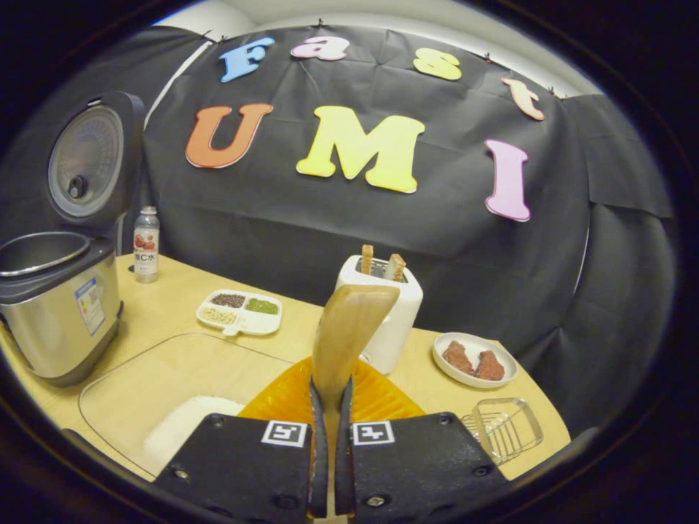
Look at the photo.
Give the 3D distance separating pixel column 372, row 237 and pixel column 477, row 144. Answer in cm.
49.0 centimeters
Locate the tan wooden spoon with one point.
column 346, row 335
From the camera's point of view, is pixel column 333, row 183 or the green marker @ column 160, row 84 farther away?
Can't see any green marker
